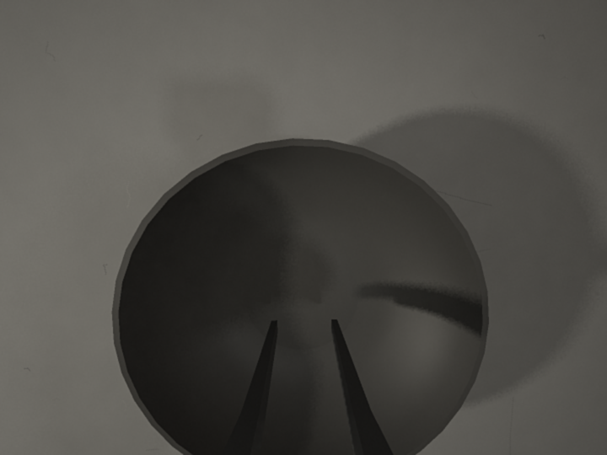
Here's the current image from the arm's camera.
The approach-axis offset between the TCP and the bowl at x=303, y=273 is 2.8 cm.
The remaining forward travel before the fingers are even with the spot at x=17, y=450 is 2.4 cm.
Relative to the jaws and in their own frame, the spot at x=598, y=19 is 17.1 cm right, 17.0 cm up and 4.0 cm forward.
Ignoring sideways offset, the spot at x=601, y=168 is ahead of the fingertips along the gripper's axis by 3.6 cm.
